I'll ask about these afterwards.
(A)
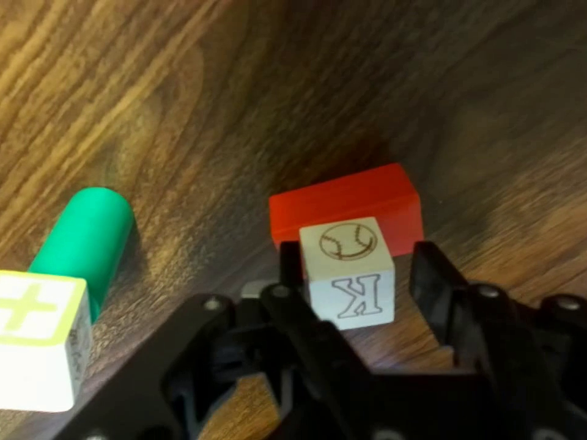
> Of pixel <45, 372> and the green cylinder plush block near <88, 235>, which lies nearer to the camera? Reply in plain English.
When pixel <45, 372> and the green cylinder plush block near <88, 235> are compared by distance to the camera, the closer is pixel <45, 372>.
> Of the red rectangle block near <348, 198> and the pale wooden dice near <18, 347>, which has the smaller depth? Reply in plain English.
Of the red rectangle block near <348, 198> and the pale wooden dice near <18, 347>, the lower depth value goes to the pale wooden dice.
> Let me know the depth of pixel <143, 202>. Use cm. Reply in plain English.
The distance from the camera to pixel <143, 202> is 19.8 centimeters.
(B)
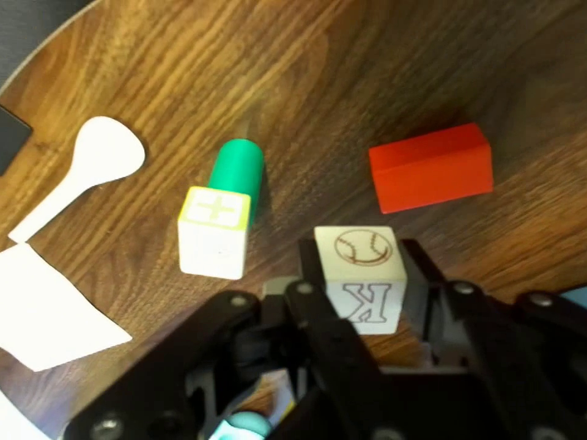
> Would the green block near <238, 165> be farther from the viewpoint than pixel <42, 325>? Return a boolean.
False
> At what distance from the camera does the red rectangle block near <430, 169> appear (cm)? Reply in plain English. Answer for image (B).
The camera sees the red rectangle block near <430, 169> at a depth of 23.7 centimeters.
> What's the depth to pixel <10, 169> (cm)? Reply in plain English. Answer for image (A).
The camera is separated from pixel <10, 169> by 18.3 centimeters.
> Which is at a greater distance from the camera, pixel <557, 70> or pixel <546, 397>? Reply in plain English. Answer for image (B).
Between pixel <557, 70> and pixel <546, 397>, the more distant from the lens is pixel <557, 70>.
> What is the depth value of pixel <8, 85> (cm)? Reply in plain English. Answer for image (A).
Seen from the camera, pixel <8, 85> lies at a depth of 16.3 centimeters.
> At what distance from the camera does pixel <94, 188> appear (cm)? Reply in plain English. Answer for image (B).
The estimated depth of pixel <94, 188> from the camera is 29.1 centimeters.
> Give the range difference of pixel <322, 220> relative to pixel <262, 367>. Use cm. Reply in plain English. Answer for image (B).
Taking pixel <262, 367> as the reference, pixel <322, 220> is farther away by 17.9 centimeters.
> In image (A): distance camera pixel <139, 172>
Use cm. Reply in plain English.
In camera coordinates, pixel <139, 172> has a depth of 18.9 centimeters.
